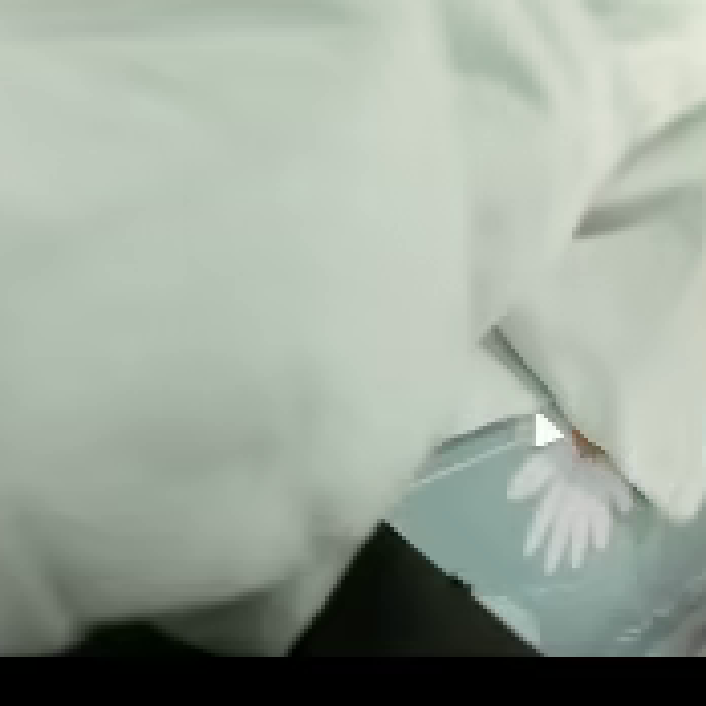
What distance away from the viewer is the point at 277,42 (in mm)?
210

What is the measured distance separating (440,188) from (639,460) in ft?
0.611

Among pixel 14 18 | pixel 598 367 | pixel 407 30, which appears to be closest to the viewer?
pixel 14 18

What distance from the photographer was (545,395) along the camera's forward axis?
1.084 feet

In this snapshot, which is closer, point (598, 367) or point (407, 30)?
point (407, 30)

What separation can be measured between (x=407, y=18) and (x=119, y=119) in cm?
9.0

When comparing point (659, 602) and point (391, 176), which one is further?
point (659, 602)

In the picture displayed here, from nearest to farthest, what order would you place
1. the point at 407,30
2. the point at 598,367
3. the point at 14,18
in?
1. the point at 14,18
2. the point at 407,30
3. the point at 598,367

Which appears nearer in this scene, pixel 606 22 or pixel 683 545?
pixel 606 22

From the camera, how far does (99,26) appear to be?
178mm

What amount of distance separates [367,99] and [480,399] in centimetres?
10.5

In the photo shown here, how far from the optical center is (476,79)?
269mm

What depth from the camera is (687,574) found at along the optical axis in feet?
1.512

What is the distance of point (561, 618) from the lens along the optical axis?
0.369 metres

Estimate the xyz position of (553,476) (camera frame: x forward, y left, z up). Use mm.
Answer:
(346, -70, -43)

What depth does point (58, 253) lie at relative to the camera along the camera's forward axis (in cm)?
17.8

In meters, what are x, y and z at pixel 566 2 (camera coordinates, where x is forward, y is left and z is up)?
(0.296, -0.064, 0.105)

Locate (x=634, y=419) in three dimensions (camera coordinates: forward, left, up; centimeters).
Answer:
(39.0, -11.0, -2.6)

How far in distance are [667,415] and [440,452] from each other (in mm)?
166

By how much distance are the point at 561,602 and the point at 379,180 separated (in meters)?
0.196

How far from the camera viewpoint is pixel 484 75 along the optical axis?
27.2 cm

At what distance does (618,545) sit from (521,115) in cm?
19.2

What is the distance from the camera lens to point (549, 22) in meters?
0.291
